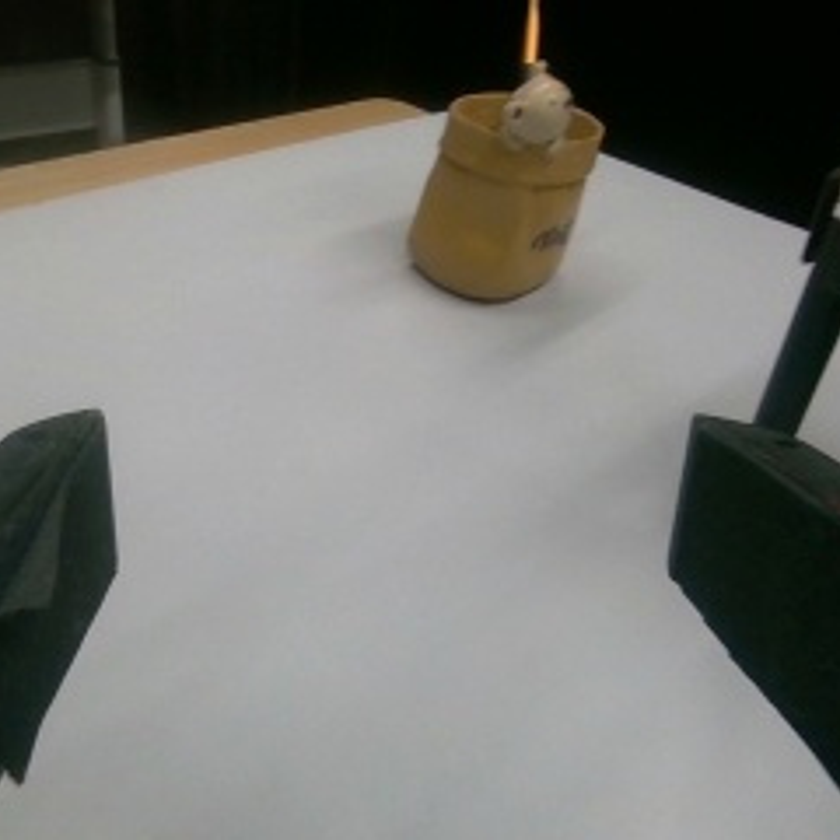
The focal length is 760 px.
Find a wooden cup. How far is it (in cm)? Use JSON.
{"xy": [498, 194], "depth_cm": 33.6}
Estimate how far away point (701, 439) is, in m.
0.090
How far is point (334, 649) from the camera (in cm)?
21.1
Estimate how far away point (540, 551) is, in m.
0.248
